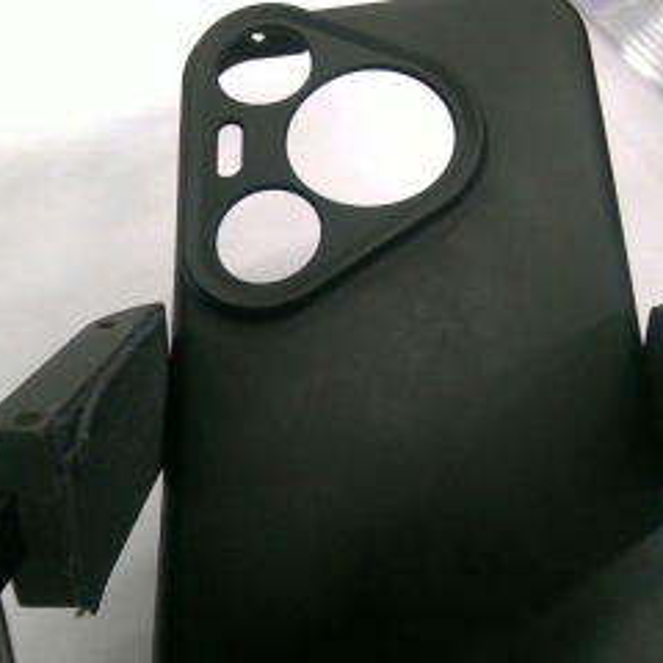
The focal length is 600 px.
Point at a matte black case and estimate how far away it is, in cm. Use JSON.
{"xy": [418, 493], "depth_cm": 8.5}
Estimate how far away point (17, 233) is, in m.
0.168
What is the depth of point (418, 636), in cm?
8.0
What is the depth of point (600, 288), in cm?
9.1
